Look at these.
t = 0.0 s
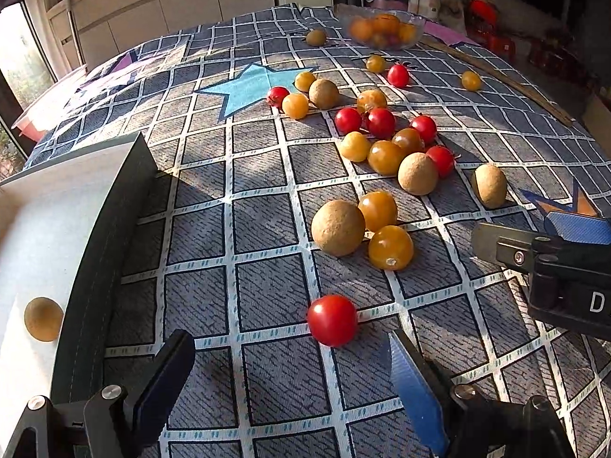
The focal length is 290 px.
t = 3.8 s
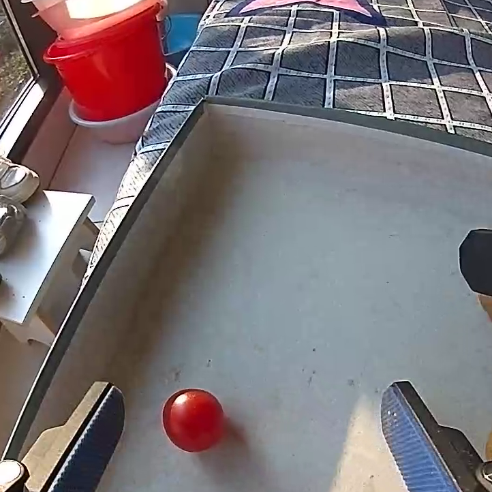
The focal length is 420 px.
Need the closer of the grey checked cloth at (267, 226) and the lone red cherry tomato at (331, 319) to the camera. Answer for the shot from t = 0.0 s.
lone red cherry tomato
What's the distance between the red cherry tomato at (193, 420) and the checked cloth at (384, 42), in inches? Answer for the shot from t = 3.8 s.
11.8
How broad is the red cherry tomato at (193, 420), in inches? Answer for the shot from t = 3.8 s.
0.8
